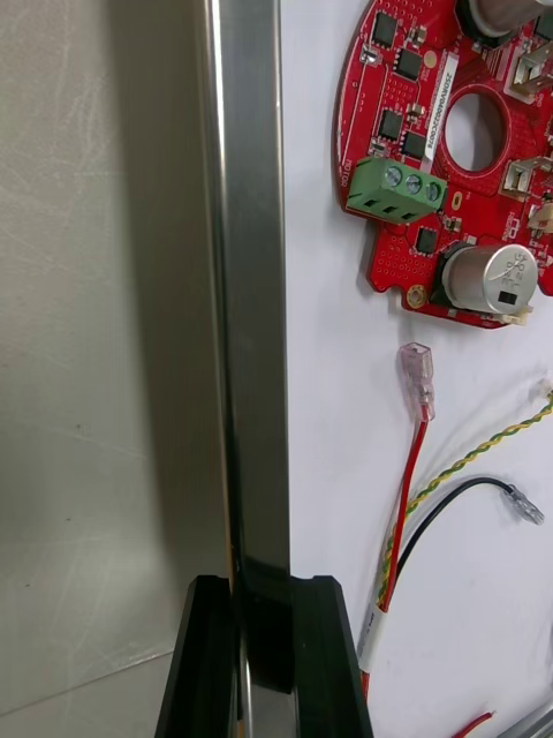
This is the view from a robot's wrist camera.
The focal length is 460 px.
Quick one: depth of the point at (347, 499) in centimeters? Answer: 13.5 centimeters
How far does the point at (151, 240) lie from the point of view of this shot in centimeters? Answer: 9.3 centimeters
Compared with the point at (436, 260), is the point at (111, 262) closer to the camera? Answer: yes
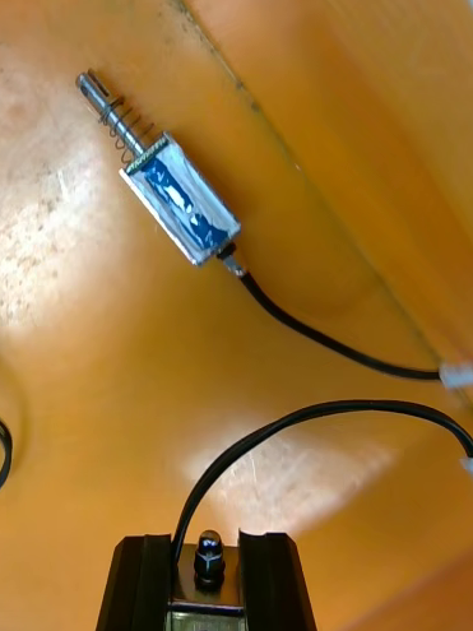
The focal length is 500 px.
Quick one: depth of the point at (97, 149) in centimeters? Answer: 12.8 centimeters
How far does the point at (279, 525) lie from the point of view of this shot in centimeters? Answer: 17.7 centimeters
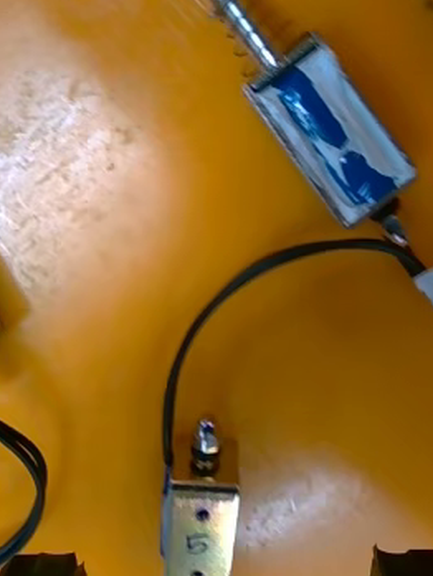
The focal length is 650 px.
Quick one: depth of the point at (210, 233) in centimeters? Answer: 12.6 centimeters
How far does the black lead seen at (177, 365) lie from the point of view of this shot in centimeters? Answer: 13.4 centimeters
